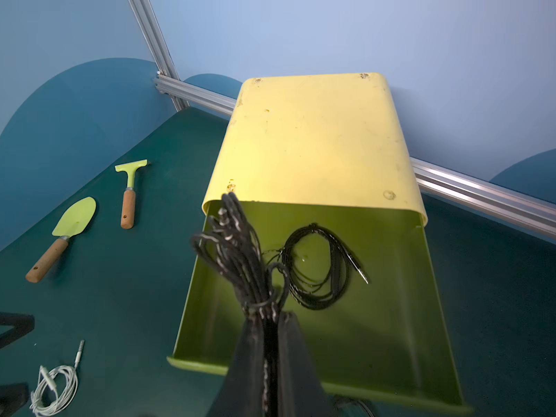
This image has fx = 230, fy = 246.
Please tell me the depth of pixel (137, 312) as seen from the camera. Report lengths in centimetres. 38.2 centimetres
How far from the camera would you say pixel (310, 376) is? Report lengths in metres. 0.065 metres
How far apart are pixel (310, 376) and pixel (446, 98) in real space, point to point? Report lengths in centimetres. 41.1 centimetres
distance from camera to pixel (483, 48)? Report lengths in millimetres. 293 millimetres
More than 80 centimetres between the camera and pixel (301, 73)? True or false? false
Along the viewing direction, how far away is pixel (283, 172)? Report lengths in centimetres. 22.9 centimetres
